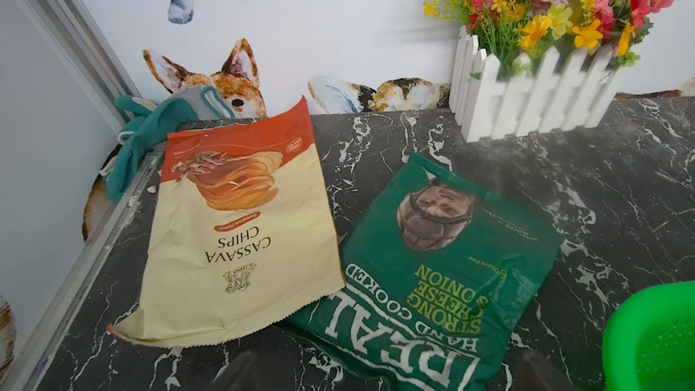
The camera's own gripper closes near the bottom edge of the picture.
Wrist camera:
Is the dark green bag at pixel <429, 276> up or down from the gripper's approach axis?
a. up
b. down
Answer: b
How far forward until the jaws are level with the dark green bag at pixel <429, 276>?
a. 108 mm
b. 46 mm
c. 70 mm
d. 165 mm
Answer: d
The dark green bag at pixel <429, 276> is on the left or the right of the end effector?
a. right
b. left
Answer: a
